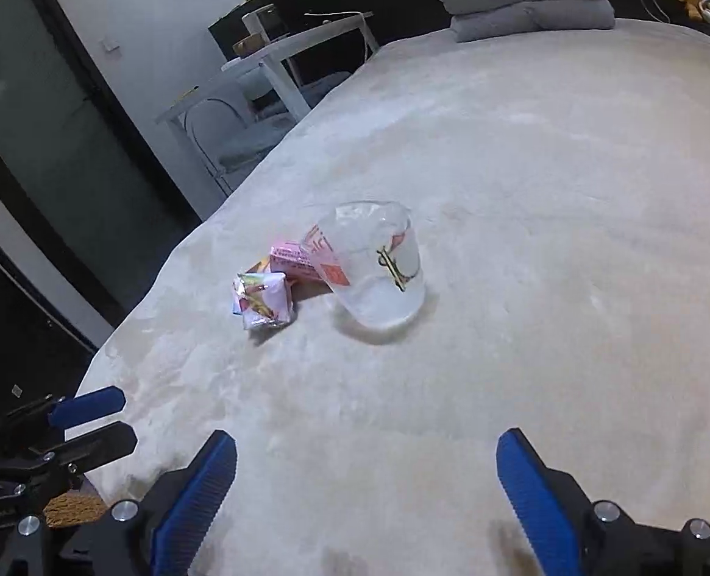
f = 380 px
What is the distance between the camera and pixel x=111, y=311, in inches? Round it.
53 inches, roughly.

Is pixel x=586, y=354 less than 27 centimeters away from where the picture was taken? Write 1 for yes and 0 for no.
1

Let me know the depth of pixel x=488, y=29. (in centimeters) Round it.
Depth: 105 centimeters.

